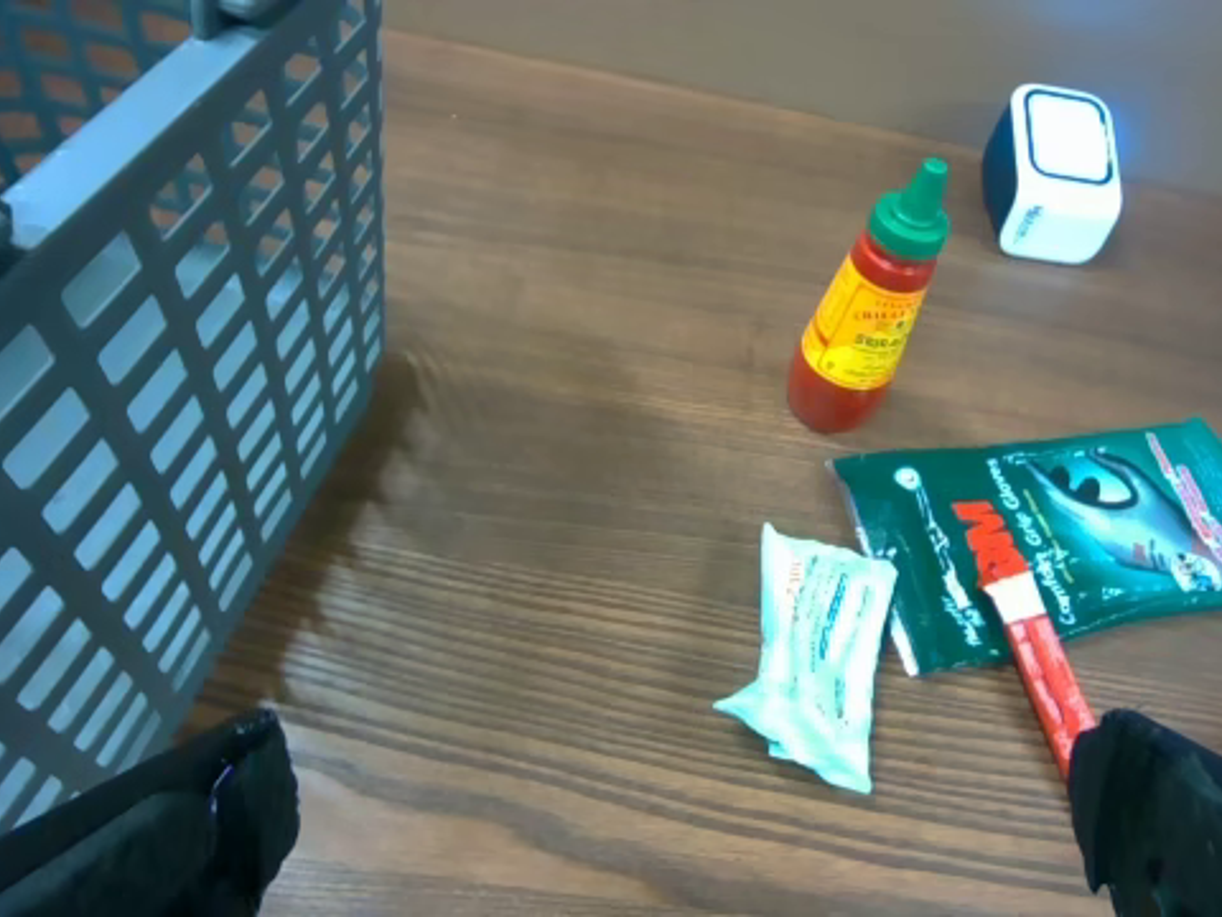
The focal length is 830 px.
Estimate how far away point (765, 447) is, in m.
0.51
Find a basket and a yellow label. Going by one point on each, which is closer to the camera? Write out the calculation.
Basket: at (128, 141), depth ≈ 18.8 cm
Yellow label: at (859, 329), depth ≈ 46.2 cm
Compare the depths: 18.8 < 46.2
Closer: basket
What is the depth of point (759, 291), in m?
0.60
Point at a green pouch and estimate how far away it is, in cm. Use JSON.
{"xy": [1154, 538], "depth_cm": 50.6}
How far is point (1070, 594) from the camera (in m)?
0.47
